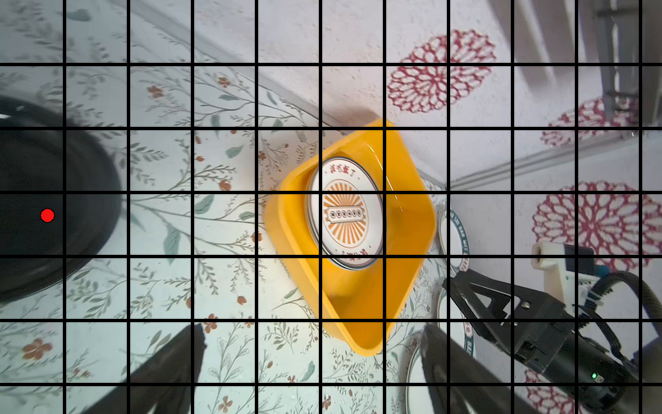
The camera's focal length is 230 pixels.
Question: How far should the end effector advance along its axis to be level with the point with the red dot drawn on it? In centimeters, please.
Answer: About 10.8 centimeters

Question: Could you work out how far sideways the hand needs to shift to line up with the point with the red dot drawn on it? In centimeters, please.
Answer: 21.6 centimeters to the left

